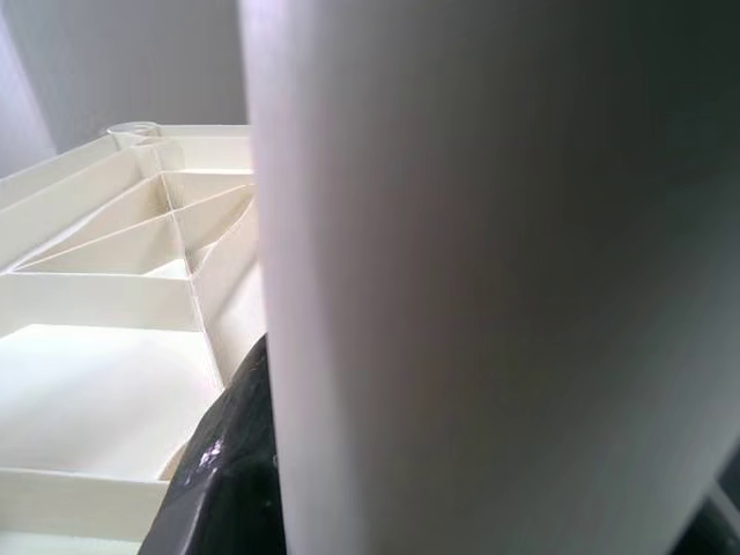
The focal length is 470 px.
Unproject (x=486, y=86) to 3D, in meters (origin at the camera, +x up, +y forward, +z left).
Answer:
(0.024, 0.060, -0.015)

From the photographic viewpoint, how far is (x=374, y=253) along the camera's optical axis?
0.066 metres

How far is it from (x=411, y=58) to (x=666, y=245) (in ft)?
0.135

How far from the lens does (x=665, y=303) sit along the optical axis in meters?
0.064

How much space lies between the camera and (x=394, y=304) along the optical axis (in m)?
0.069

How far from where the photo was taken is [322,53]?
5.3cm

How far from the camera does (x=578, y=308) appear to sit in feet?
0.214

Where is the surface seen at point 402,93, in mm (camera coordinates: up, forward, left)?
(24, 62, -4)

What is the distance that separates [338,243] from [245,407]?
0.033 meters

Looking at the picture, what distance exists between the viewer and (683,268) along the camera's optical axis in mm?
62

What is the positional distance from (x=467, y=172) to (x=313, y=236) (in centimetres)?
2.2

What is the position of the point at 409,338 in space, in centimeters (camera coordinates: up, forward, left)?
(-1.0, 7.1, -0.6)

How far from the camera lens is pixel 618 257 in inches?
2.44

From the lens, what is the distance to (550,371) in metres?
0.069

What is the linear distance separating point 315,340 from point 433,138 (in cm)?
3.5

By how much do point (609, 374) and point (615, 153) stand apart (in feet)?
0.105

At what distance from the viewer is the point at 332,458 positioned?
0.076 meters
